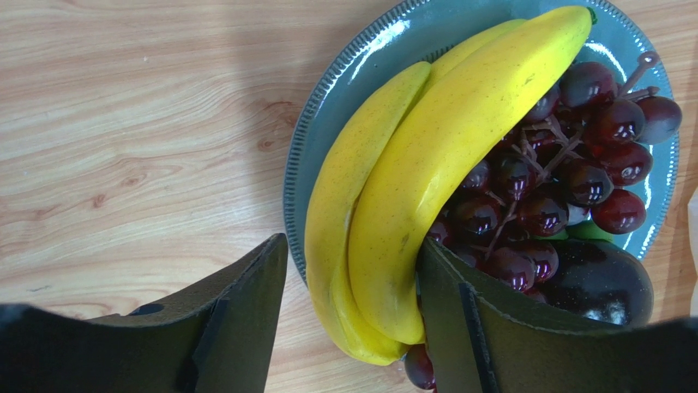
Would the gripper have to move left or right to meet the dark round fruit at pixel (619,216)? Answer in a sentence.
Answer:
In the photo, the dark round fruit at pixel (619,216) is found to the right of the gripper.
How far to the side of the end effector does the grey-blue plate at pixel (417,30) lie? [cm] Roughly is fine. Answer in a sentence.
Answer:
The left/right gap between the gripper fingers and the grey-blue plate at pixel (417,30) measures 3 centimetres right.
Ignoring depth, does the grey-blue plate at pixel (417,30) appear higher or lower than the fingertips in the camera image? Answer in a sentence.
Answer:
The grey-blue plate at pixel (417,30) is higher in the camera image.
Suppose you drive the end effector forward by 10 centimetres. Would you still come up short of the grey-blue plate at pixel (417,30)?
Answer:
Nope.
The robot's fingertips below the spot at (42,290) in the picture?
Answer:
Nope.
